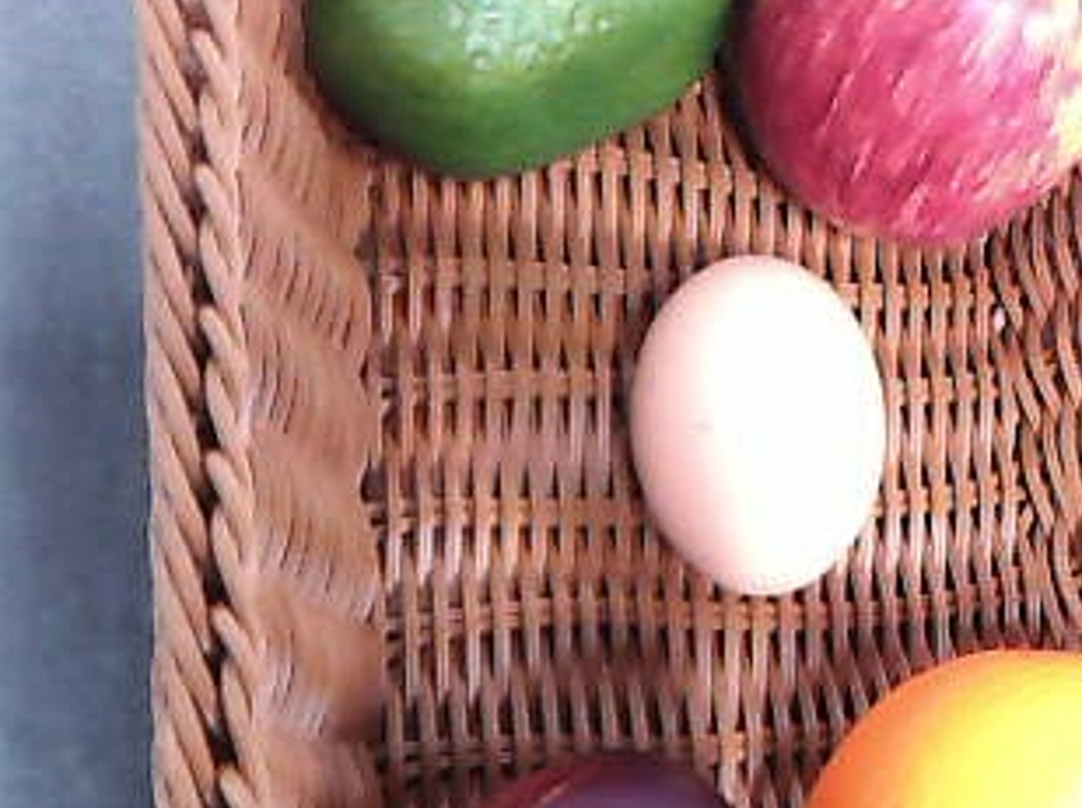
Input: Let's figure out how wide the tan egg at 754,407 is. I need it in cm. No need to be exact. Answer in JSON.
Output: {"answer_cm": 4}
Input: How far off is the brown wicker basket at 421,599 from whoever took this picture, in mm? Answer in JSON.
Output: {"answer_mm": 274}
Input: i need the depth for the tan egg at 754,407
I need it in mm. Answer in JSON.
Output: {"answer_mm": 258}
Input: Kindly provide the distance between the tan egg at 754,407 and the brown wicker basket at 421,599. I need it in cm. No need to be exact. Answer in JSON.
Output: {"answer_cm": 7}
